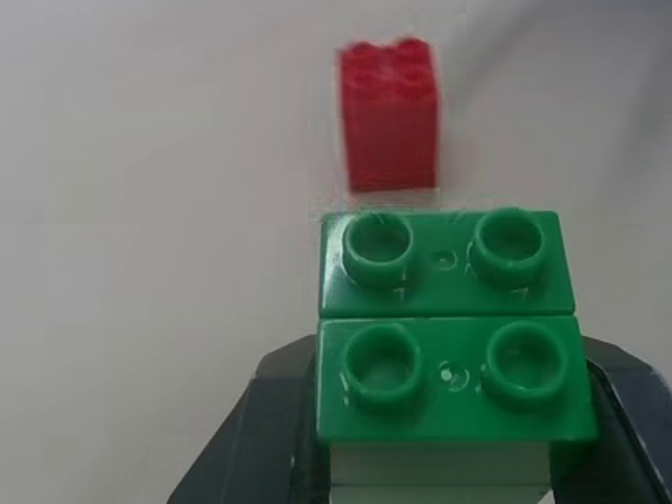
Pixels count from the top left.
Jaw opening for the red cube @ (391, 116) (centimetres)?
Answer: 3.0 centimetres or so.
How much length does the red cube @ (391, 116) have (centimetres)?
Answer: Probably 4.9 centimetres.
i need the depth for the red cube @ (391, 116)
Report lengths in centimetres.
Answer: 20.7 centimetres or so.
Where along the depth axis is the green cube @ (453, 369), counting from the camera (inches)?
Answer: Estimated at 3.0 inches.
